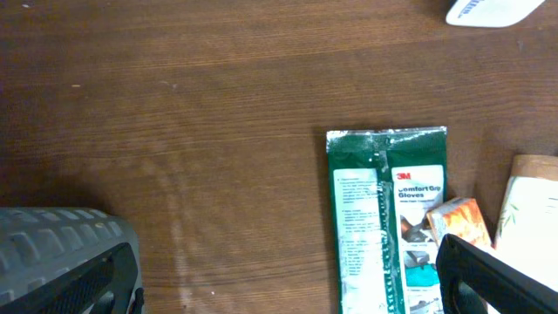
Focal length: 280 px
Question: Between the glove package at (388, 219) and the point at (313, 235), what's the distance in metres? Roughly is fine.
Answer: My estimate is 0.09 m.

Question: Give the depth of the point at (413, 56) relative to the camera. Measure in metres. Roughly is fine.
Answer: Estimated at 0.35 m.

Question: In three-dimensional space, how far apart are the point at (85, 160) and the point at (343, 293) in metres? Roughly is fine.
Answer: Approximately 0.35 m.

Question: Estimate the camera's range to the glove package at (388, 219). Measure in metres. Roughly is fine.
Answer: It's about 0.32 m away.

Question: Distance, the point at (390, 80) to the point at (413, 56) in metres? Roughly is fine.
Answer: It's about 0.04 m.

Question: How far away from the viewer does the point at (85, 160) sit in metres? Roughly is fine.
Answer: Estimated at 0.35 m.

